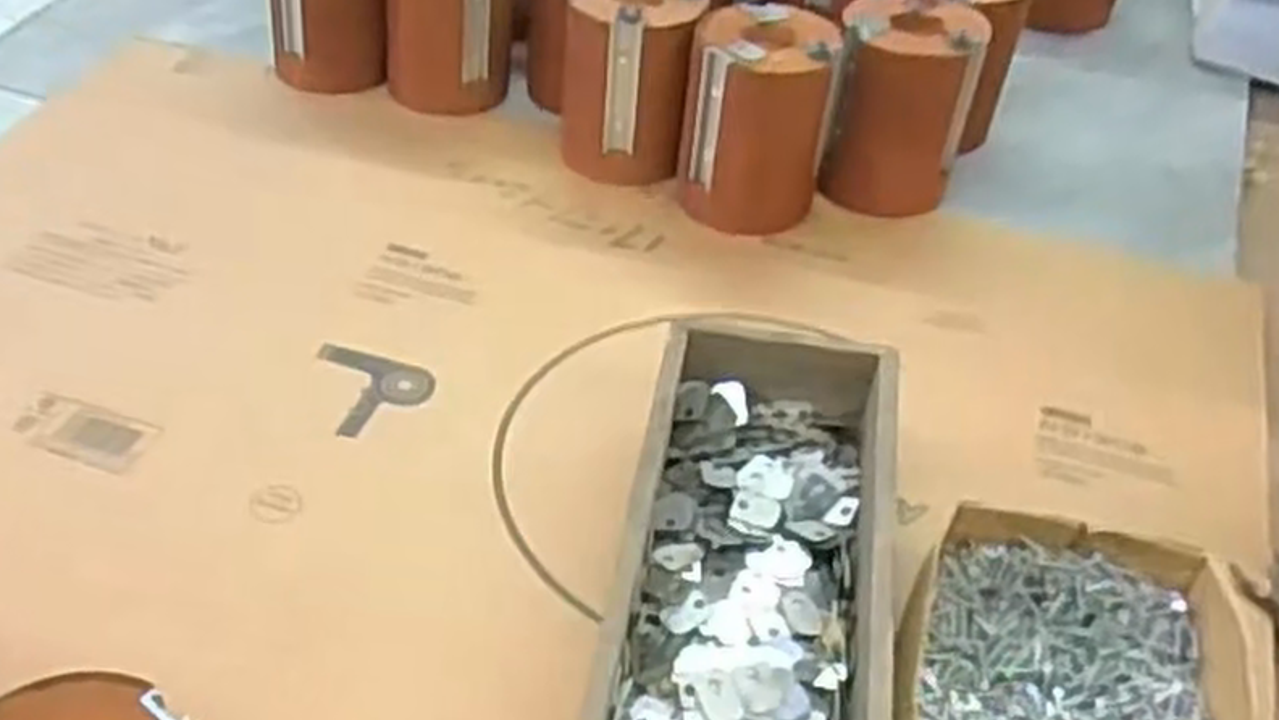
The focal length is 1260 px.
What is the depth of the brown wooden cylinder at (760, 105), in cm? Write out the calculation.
Opposite edges: (775, 3), (736, 235)
True size ≈ 13.0 cm
Apparent size = sqrt((775 - 736)^2 + (235 - 3)^2) = 235 px
Depth = focal length * true size / apparent size = 1260 * 13.0 / 235 = 69.7 cm
